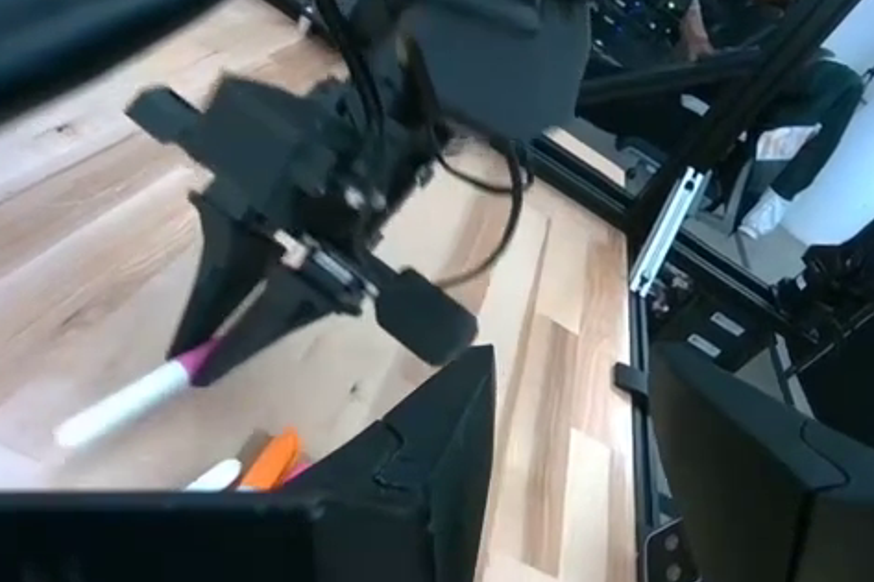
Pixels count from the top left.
How big is the sideways gap from the hand to the marker at column 169, row 377, and which way (meters)? Tell me briefly.
Answer:
Something like 0.168 m left.
Is the marker at column 169, row 377 beyond where the jaws end up after a 0.23 m advance along their pointing direction? Reply YES or NO.
Answer:
NO.
